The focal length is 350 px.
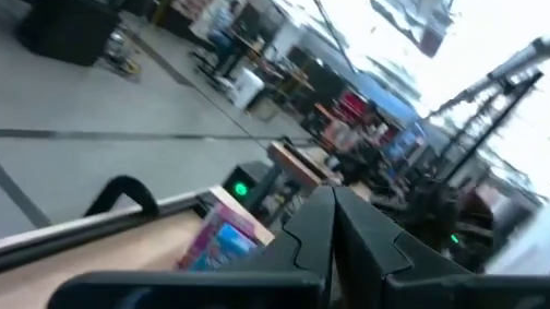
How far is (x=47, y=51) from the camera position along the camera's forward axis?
10.402ft

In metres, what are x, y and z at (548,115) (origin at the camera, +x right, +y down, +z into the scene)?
(3.020, -0.431, 3.625)

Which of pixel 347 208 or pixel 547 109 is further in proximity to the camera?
pixel 547 109

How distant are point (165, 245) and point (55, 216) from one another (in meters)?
1.485

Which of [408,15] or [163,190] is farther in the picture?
[408,15]

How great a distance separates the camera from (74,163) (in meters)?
2.256

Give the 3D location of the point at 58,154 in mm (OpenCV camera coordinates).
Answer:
(-1295, -2, 2223)

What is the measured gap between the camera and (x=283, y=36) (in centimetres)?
526.6

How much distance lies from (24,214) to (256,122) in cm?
412.9

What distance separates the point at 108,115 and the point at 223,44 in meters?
2.836

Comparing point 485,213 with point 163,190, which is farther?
point 163,190

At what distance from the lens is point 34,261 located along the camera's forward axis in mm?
440

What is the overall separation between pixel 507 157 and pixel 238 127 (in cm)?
348.6

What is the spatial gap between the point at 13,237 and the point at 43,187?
1721mm

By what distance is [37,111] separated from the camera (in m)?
2.456

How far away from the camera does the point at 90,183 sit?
217.3 cm

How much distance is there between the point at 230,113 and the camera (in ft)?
17.594

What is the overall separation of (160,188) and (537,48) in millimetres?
2757

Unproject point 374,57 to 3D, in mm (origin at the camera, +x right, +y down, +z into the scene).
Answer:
(1396, -1354, 4783)

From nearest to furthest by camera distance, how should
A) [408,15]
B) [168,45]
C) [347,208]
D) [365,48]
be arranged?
[347,208] → [408,15] → [365,48] → [168,45]

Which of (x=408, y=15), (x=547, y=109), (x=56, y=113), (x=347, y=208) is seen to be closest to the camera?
(x=347, y=208)

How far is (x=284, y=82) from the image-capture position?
5.371 m

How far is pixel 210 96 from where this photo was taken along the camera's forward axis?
541.6cm
